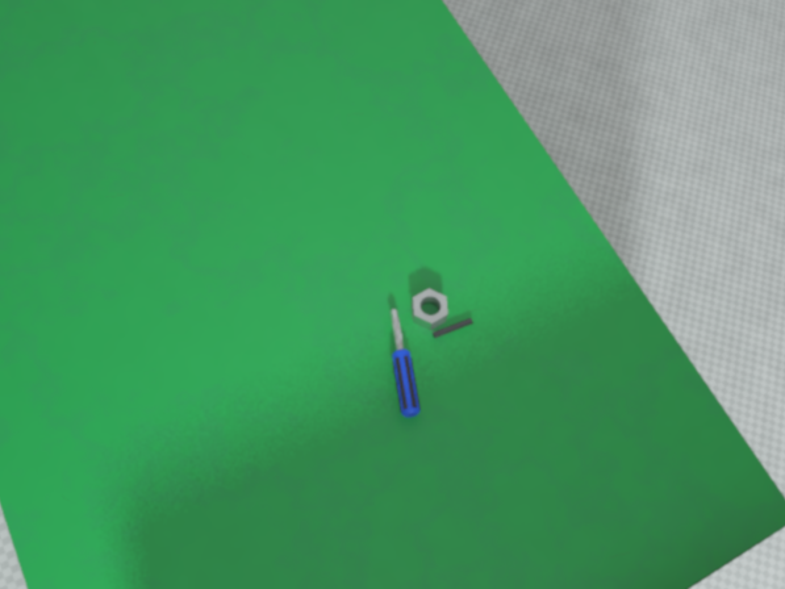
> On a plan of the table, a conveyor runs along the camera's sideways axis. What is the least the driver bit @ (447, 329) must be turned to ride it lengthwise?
24°
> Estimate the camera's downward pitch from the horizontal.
63°
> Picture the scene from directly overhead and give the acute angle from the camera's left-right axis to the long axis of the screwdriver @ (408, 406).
81°
